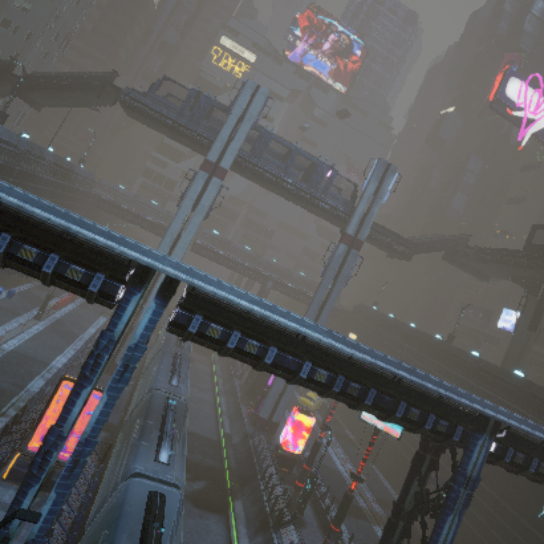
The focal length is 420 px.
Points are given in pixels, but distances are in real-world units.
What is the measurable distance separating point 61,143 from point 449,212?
7113cm

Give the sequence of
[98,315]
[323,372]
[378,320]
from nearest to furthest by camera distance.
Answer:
[323,372]
[98,315]
[378,320]

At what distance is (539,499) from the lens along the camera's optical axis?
1047 inches

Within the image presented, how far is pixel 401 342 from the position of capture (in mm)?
48274

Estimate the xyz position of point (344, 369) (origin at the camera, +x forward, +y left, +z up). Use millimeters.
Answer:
(15038, -2632, -3313)

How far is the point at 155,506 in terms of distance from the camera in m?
14.9

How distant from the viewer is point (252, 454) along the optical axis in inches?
1363

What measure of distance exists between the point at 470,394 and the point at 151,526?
14433 millimetres

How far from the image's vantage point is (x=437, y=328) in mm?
71751

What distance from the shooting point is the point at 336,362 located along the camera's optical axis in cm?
1488

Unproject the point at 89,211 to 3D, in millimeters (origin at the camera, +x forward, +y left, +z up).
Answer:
(59830, 23824, 8506)

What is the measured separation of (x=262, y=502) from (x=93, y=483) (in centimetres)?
1147

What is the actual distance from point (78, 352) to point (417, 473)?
27421mm

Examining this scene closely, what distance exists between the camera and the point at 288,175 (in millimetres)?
38734

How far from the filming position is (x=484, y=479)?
3103 cm

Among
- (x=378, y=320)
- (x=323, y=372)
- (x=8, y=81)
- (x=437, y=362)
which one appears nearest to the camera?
(x=323, y=372)

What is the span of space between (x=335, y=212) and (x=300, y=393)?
91.3ft

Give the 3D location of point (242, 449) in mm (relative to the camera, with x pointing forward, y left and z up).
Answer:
(36180, 1999, -13817)

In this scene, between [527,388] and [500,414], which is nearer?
[500,414]

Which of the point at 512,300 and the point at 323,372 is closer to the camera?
the point at 323,372

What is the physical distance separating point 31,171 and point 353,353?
32370 millimetres

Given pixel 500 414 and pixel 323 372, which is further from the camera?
pixel 500 414

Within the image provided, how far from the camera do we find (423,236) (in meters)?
46.8
